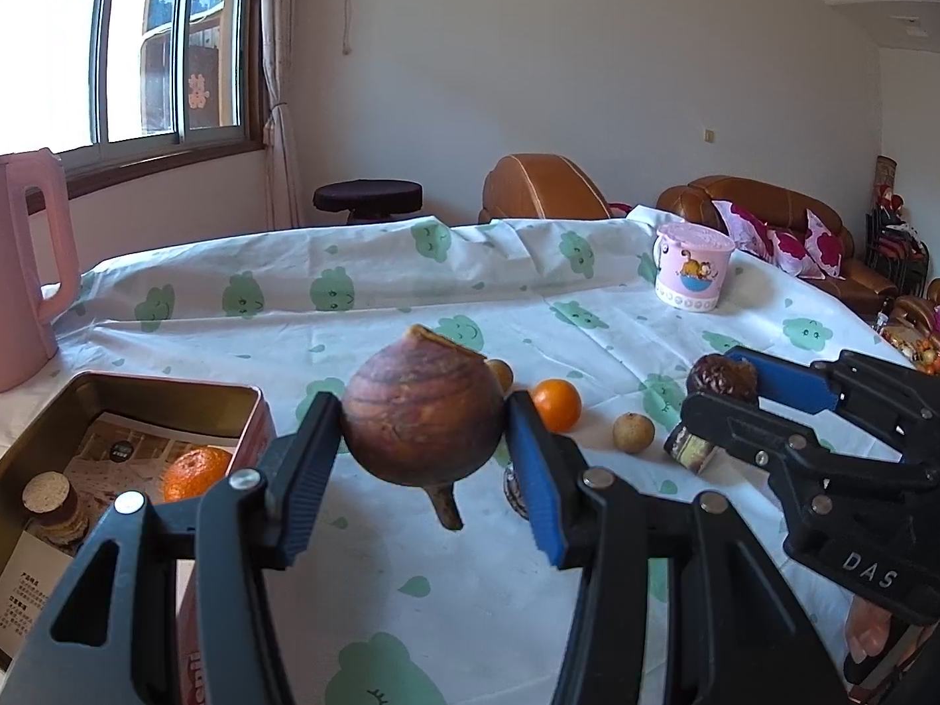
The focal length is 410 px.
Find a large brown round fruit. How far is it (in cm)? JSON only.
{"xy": [424, 405], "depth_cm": 10.1}
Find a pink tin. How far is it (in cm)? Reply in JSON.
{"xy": [693, 255], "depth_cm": 37.2}
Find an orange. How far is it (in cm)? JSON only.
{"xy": [557, 399], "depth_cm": 23.0}
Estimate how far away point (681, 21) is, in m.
1.848
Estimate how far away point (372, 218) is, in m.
2.117
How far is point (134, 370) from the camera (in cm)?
27.8
